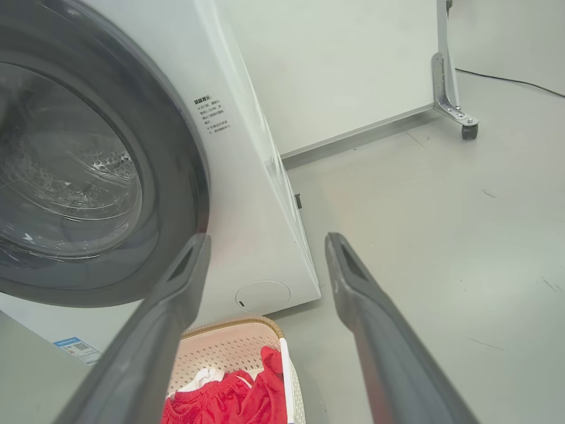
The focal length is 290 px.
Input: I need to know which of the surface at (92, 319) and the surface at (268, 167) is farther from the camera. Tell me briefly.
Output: The surface at (92, 319), it's more distant.
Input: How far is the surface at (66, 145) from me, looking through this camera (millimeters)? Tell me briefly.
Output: It's 414 mm away.
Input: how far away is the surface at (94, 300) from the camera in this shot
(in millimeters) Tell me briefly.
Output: Depth: 484 mm.
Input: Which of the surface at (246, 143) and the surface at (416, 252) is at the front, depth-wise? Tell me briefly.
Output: I'd say the surface at (246, 143).
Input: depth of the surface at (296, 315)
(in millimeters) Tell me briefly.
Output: About 612 mm from the camera.
